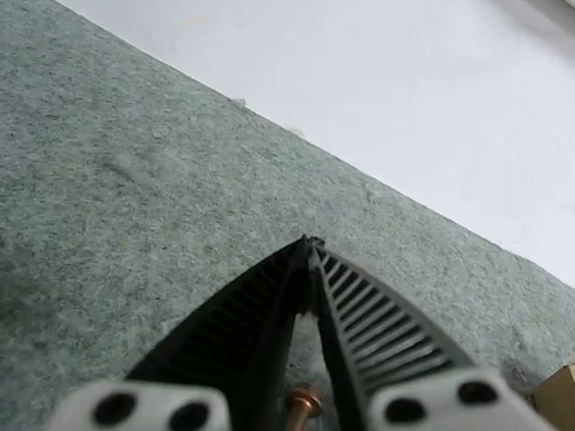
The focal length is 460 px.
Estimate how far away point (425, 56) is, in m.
0.429
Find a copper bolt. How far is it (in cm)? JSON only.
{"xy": [304, 406], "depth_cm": 23.3}
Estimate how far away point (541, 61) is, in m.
0.431
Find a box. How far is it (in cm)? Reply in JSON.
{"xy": [563, 399], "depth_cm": 33.3}
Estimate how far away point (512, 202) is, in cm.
51.8
